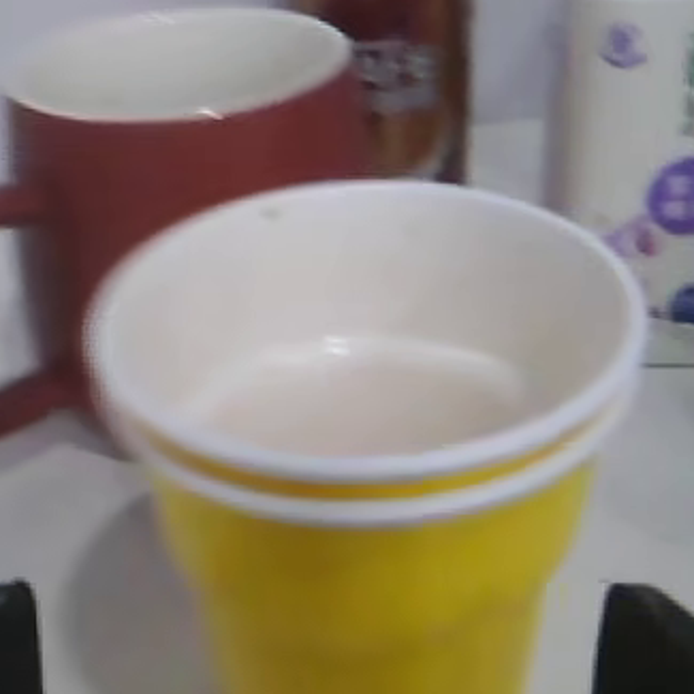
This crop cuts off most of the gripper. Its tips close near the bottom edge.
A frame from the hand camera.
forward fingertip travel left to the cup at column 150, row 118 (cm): 10.4
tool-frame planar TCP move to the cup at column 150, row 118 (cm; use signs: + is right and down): -2.9, -5.0
